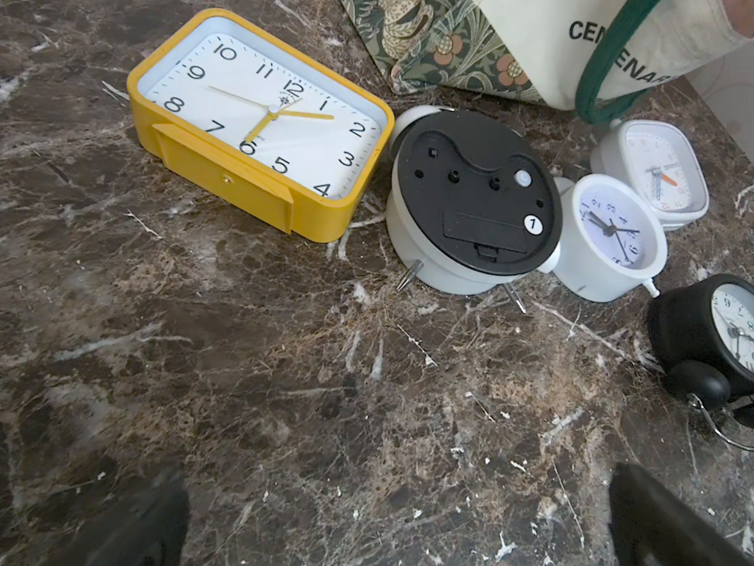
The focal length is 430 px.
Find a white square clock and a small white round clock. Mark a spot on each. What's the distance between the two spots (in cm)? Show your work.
White square clock: pixel (655, 171), depth ≈ 37.9 cm
Small white round clock: pixel (613, 235), depth ≈ 33.4 cm
Offset in the image plane ≈ 8.0 cm
Depth offset = 37.9 - 33.4 = 4.5 cm
Total distance = √(offset in the image plane² + depth offset²) = √(8.0² + 4.5²) = 9.2 cm
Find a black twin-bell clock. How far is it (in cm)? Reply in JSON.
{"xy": [728, 340], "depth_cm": 30.4}
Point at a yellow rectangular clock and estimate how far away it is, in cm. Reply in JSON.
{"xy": [255, 129], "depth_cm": 26.8}
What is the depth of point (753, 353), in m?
0.306
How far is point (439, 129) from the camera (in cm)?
28.5
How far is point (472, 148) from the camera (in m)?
0.287
